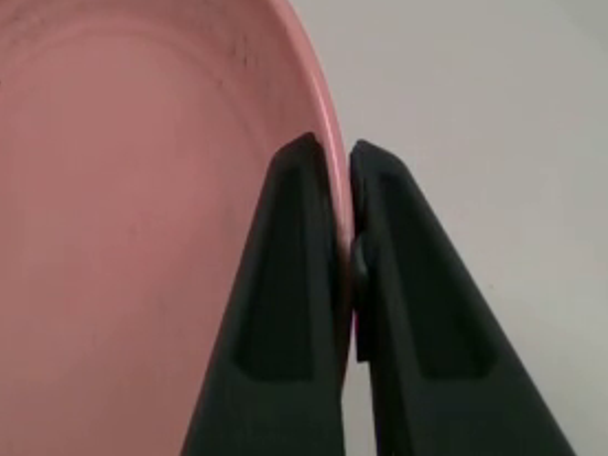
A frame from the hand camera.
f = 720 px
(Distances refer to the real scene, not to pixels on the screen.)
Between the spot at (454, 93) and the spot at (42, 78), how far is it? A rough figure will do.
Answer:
Around 34 cm.
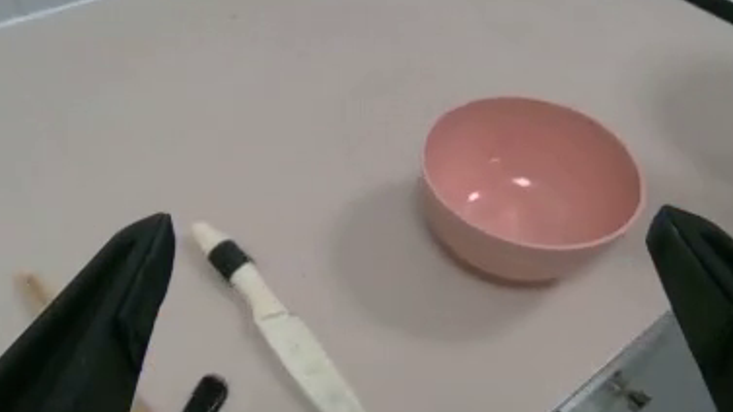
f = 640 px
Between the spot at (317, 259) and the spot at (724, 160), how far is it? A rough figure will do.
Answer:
Around 37 cm.
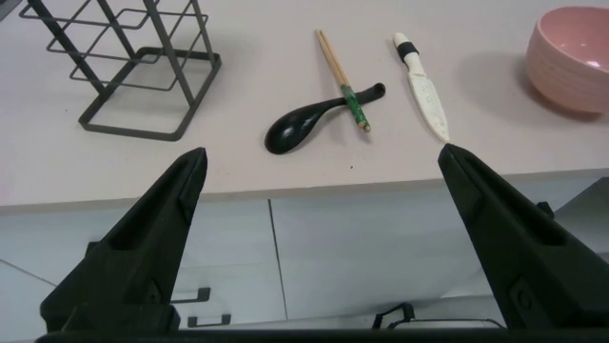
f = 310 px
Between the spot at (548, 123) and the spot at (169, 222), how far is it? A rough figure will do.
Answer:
Around 40 cm.
